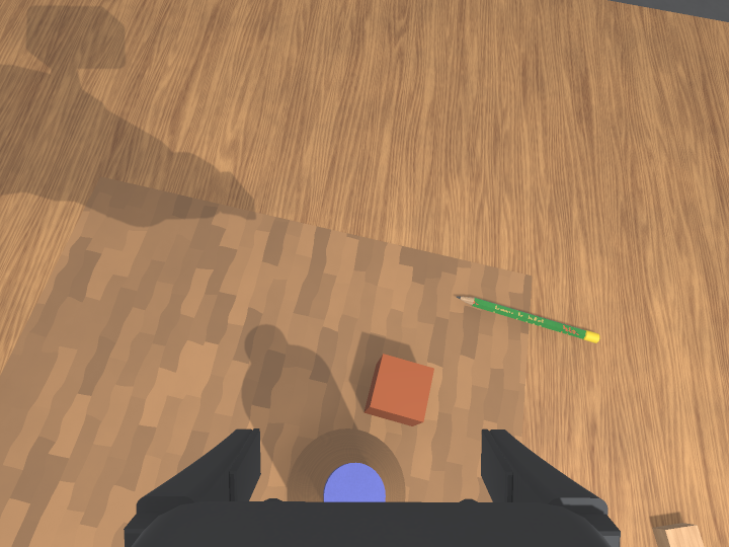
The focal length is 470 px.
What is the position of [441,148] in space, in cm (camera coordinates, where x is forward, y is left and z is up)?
(52.7, -8.6, 13.9)

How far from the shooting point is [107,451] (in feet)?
1.238

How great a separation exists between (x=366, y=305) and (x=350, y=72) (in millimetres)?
287

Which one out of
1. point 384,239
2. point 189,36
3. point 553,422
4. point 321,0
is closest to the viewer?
point 553,422

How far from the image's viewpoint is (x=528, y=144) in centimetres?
54.2

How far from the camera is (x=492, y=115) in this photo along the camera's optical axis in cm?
55.3

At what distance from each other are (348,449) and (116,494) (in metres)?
0.220

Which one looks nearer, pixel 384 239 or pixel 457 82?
pixel 384 239

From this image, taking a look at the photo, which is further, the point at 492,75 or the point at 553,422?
the point at 492,75

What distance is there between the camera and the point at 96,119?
1.617ft

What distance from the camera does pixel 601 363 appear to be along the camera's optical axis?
0.452 metres

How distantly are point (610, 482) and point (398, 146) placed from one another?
383mm

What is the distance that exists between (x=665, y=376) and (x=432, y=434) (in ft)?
0.778

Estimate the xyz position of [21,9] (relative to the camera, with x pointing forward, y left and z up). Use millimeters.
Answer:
(536, 388, 299)

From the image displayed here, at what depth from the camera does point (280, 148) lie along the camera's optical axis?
0.504 meters

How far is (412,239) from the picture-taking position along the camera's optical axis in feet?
1.574

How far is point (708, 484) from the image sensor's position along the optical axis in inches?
16.51
